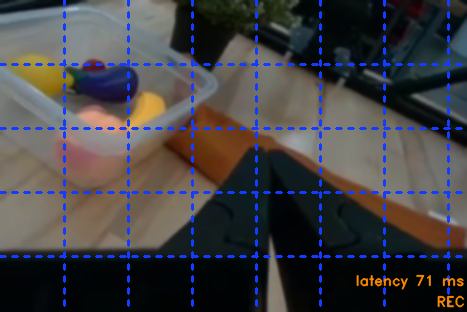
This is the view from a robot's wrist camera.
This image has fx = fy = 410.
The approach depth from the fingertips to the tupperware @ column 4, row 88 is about 16 cm.
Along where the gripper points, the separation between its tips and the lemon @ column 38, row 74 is 22 cm.
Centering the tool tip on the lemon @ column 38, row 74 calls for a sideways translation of 17 cm to the left.
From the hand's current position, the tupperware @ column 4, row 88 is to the left.
